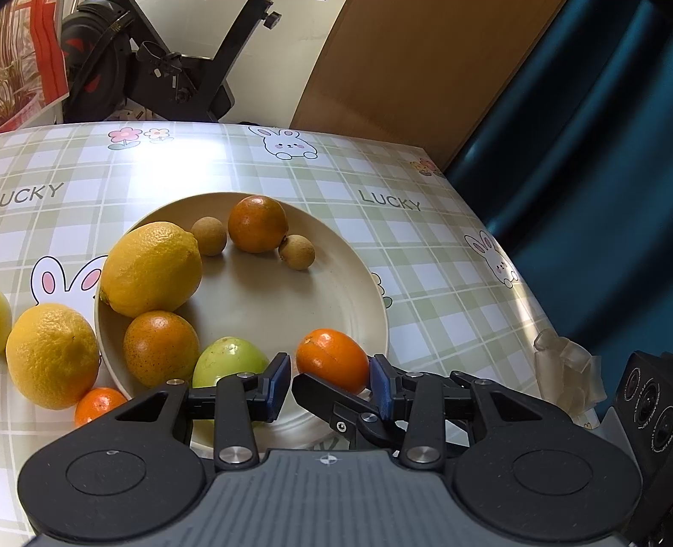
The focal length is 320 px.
> Quick one: depth of the lemon at pixel (150, 269)? Report lengths in cm. Answer in a sentence.
The camera sees the lemon at pixel (150, 269) at a depth of 14.6 centimeters.
> Quick one: depth of the small mandarin at pixel (99, 405)? Report lengths in cm. Answer in a sentence.
The camera sees the small mandarin at pixel (99, 405) at a depth of 10.8 centimeters.
> Quick one: depth of the green fruit at pixel (229, 360)? Report lengths in cm. Answer in a sentence.
The camera sees the green fruit at pixel (229, 360) at a depth of 14.0 centimeters.
> Quick one: depth of the cream plate at pixel (293, 296)? Report lengths in cm. Answer in a sentence.
The camera sees the cream plate at pixel (293, 296) at a depth of 23.3 centimeters.
> Quick one: depth of the spot at pixel (79, 164)? Report lengths in cm. Answer in a sentence.
The camera sees the spot at pixel (79, 164) at a depth of 22.5 centimeters.
